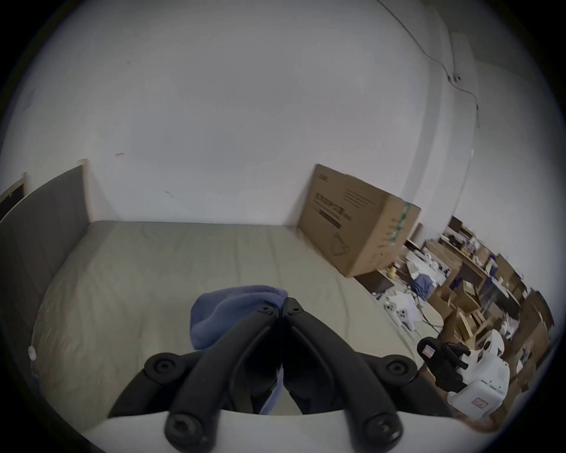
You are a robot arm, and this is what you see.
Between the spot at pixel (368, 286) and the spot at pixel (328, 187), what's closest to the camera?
the spot at pixel (368, 286)
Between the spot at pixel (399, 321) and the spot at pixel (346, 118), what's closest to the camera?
the spot at pixel (399, 321)
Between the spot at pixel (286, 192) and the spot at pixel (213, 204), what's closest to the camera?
the spot at pixel (213, 204)
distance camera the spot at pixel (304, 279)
75.2 centimetres
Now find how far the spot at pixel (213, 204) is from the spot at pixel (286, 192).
49.9 centimetres
